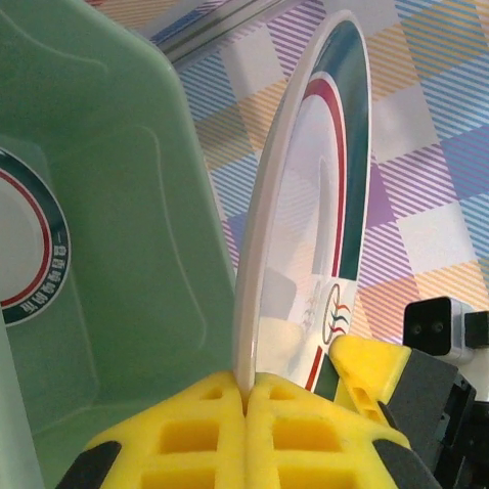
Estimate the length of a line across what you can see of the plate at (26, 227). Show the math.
True size: about 16.4 cm
Edge pixels: (10, 152), (43, 310)
Size in the image = sqrt((43 - 10)^2 + (310 - 152)^2) = 161 px
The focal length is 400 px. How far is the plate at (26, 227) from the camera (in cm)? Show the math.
Distance = focal length * true size / size in the image = 400 * 16.4 / 161 = 40.7 cm
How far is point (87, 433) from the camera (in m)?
0.398
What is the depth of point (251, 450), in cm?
6.0
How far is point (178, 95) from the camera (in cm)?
41.1
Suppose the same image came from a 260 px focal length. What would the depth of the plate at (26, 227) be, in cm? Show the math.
Distance = focal length * true size / size in the image = 260 * 16.4 / 161 = 26.5 cm
